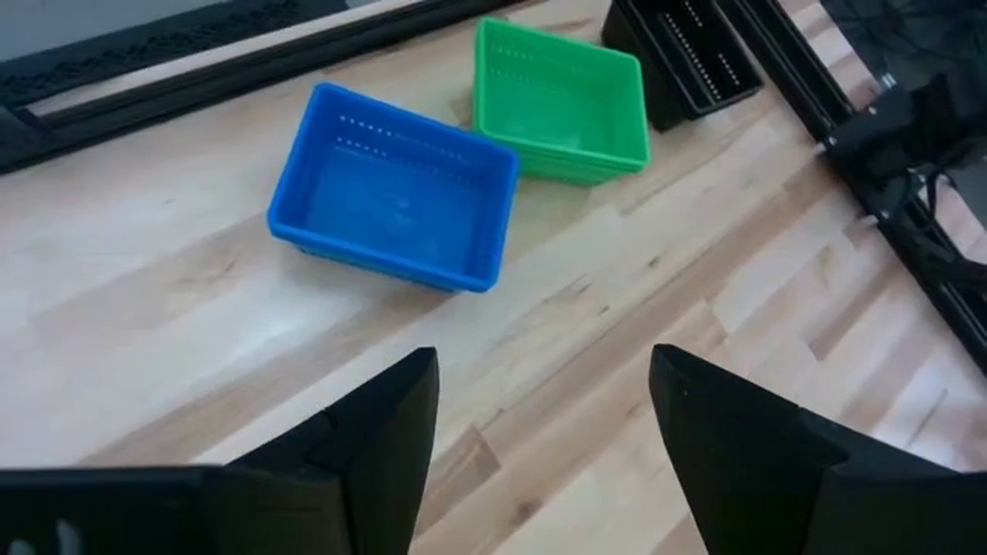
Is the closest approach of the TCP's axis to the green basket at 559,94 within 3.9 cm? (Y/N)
N
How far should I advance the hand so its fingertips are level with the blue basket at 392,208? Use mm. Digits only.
303
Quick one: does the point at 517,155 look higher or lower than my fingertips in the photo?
higher
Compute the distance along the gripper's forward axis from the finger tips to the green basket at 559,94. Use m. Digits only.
0.425
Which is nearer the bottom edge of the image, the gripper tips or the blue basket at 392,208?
the gripper tips
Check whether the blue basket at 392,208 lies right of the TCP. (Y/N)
N
